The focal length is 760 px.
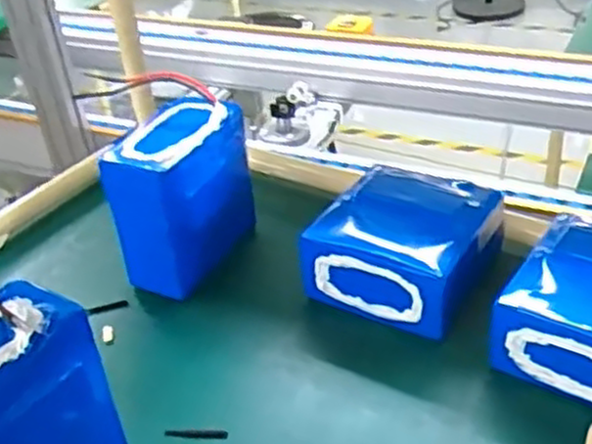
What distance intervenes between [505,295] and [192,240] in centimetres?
28.7

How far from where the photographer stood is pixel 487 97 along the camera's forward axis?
5.434 ft

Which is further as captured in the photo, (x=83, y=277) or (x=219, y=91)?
(x=219, y=91)

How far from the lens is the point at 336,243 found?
2.271 feet

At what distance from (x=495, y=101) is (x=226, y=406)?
3.977 feet

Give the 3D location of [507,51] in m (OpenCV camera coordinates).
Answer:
(0.429, -0.346, 1.540)

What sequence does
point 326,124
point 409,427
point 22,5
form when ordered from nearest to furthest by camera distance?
point 409,427
point 22,5
point 326,124

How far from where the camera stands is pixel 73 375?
0.512 m

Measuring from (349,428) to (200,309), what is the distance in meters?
0.216

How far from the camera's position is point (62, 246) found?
2.838 ft

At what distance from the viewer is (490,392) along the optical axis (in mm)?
620

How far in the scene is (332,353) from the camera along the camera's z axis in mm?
676

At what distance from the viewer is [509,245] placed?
0.750 metres

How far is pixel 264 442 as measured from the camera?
23.69 inches

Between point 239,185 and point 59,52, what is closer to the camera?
point 239,185

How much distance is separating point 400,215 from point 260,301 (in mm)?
163

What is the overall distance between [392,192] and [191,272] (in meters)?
0.209

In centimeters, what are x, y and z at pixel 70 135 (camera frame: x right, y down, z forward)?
(-39.8, -15.3, 135.7)

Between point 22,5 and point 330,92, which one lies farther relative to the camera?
point 330,92

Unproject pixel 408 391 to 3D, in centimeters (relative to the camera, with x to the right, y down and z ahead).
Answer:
(9.3, 14.1, 63.1)

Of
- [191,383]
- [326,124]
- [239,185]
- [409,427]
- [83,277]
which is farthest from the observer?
[326,124]

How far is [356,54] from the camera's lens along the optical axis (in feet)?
5.620

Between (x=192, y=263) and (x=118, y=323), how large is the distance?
9.4cm
